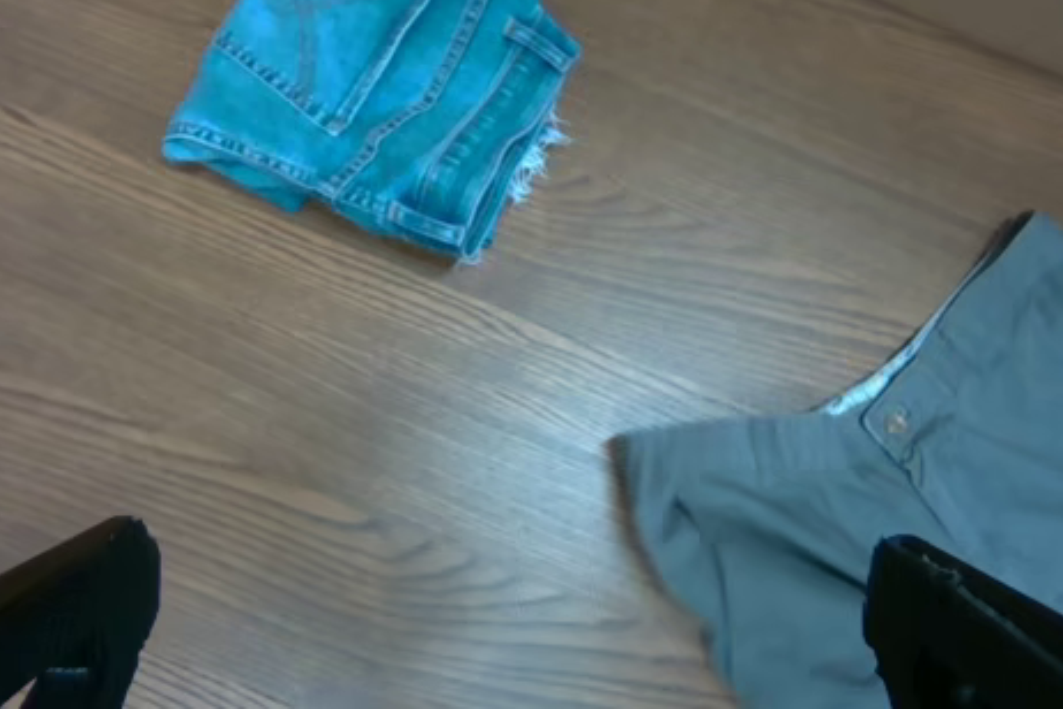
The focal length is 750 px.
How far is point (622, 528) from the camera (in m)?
0.503
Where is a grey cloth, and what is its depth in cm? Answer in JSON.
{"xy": [1038, 445], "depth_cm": 55.1}
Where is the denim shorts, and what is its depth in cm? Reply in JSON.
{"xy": [389, 56], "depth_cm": 50.5}
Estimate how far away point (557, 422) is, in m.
0.515
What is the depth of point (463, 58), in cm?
50.8
